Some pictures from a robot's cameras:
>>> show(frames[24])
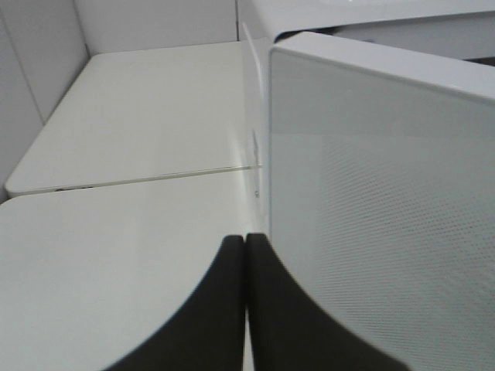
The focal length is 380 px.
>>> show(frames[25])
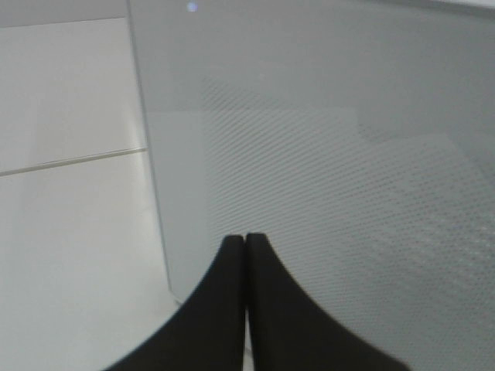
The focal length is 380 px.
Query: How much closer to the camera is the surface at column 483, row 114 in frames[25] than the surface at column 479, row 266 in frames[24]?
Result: 2.6 inches
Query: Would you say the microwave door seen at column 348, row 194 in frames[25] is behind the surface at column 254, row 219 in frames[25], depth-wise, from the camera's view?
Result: Nope
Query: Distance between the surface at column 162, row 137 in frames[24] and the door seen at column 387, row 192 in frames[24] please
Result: 19.7 inches
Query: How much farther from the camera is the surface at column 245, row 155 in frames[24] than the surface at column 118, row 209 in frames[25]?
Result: 6.4 inches
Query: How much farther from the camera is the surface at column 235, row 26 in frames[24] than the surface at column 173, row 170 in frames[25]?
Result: 31.4 inches
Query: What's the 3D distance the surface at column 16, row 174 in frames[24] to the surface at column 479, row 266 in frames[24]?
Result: 23.8 inches
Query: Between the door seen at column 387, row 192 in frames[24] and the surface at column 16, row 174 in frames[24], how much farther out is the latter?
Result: 14.7 inches
